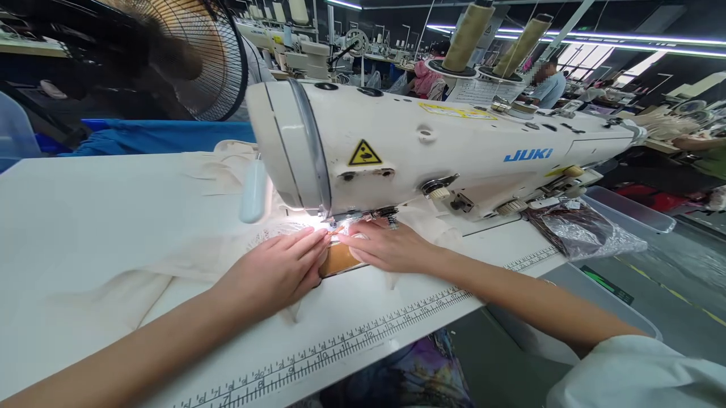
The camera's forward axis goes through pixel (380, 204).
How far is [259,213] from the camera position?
0.535 ft

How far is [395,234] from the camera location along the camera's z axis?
0.803 feet

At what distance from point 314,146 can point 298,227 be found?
23.3 cm

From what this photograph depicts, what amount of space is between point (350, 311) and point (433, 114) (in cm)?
28.7

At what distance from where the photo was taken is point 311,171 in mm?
99

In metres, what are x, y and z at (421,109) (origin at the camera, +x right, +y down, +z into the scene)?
(0.030, -0.092, 0.131)

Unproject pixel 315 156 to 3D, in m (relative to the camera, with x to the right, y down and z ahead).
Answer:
(-0.035, -0.034, 0.095)

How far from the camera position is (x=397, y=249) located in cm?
23.4

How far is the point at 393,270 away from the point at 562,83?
2.817m

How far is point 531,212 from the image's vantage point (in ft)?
1.308

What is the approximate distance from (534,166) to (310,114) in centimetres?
22.1

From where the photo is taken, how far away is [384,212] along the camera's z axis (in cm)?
20.4

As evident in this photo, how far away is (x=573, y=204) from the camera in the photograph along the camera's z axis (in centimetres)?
40.8

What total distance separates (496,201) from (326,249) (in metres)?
0.284

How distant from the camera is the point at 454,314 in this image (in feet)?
0.768

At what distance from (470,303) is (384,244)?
16.5cm

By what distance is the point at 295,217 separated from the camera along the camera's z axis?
1.016ft

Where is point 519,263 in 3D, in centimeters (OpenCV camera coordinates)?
(24.4, 13.7, 31.1)
